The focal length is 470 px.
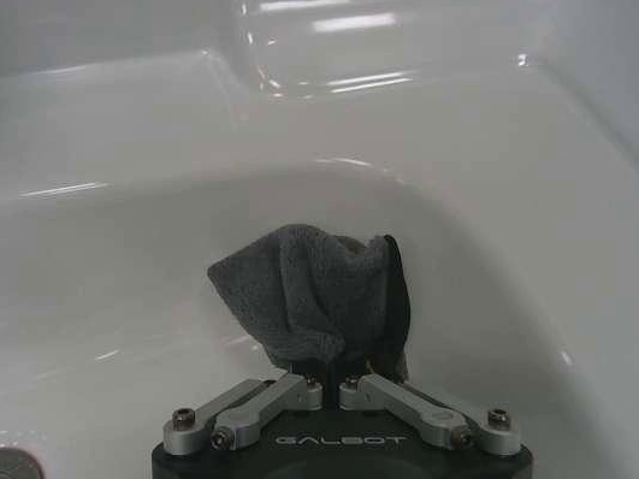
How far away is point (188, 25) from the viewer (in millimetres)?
243

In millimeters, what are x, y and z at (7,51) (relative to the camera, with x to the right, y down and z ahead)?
(-158, -96, 234)

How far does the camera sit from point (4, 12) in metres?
0.222

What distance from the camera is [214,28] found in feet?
0.794

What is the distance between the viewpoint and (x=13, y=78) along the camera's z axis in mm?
243

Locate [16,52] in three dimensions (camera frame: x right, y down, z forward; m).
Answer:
(-0.155, -0.096, 0.236)

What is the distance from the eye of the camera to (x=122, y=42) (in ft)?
0.795

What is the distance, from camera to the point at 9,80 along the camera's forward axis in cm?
24.2

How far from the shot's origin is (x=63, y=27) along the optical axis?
0.234 m

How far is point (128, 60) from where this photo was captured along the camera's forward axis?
0.233 m
